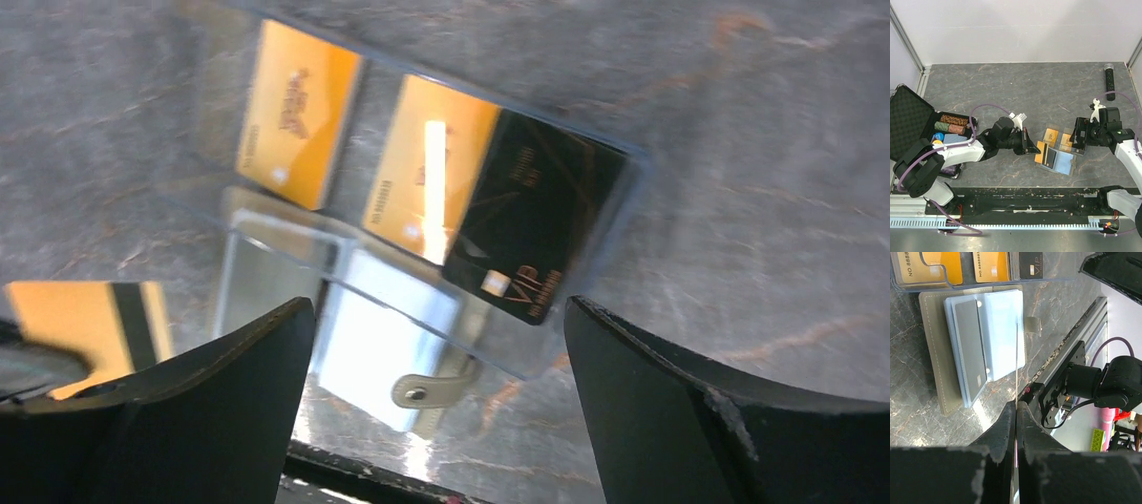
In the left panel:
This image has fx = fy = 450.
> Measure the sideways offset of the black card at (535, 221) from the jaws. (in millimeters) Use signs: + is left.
-42
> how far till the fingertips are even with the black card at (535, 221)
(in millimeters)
58
